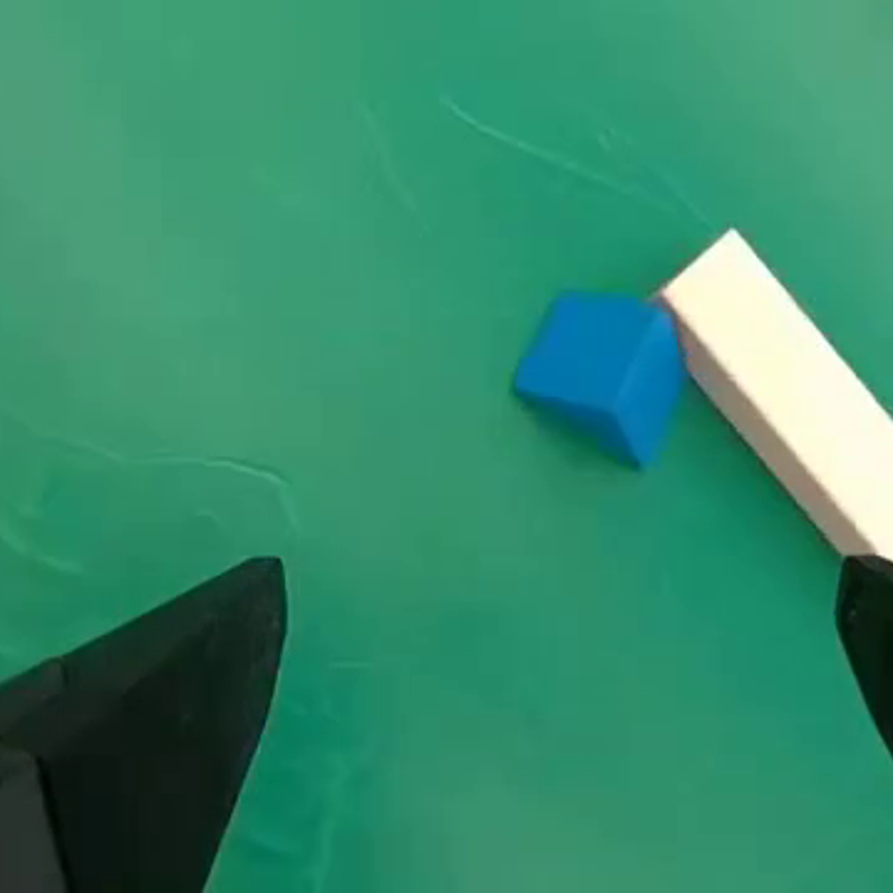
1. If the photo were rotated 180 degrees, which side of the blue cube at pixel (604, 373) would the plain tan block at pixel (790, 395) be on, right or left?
left
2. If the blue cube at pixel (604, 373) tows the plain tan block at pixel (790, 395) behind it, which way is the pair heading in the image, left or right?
left
